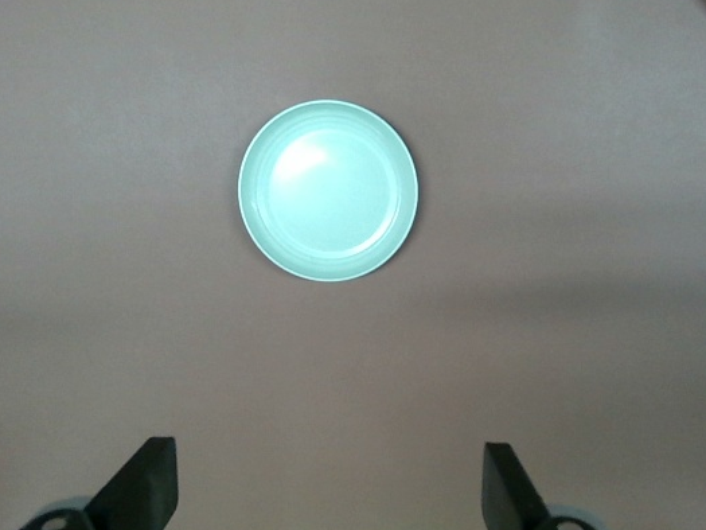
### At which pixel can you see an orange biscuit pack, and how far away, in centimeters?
No orange biscuit pack in this image

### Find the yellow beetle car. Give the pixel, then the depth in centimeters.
Not visible

